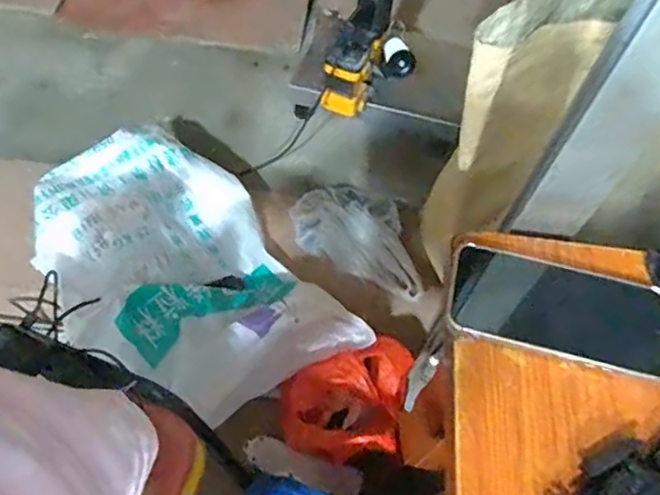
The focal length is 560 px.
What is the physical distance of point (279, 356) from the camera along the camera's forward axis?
2.973 feet

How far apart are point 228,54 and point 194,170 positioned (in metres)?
0.51

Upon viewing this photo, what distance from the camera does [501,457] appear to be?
39.7cm

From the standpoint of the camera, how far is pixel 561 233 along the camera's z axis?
19.89 inches

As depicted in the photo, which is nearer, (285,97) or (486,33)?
(486,33)

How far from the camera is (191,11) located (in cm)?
151.3

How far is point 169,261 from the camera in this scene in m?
1.02

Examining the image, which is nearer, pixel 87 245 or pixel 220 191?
pixel 87 245

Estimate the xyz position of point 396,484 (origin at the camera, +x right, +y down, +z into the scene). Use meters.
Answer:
(0.104, 0.376, 0.893)

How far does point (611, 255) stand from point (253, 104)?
3.553 ft

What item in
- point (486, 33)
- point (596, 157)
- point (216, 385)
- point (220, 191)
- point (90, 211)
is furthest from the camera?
point (220, 191)

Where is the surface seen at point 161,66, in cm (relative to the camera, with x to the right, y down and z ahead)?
(-43.4, -46.4, 141.7)

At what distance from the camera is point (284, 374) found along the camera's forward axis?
0.93m

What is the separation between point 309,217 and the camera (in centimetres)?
116.5

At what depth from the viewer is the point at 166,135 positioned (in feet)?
3.64

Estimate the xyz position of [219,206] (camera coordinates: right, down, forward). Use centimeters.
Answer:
(-22.6, -8.3, 112.9)

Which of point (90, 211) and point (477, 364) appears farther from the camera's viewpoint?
point (90, 211)

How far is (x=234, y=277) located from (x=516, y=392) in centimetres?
71.6

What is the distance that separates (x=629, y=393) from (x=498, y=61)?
337 mm

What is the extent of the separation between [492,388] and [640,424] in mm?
107

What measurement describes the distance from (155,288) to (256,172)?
15.96 inches

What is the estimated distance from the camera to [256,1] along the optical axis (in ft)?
5.16

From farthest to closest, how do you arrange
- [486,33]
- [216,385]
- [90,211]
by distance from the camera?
[90,211] > [216,385] > [486,33]
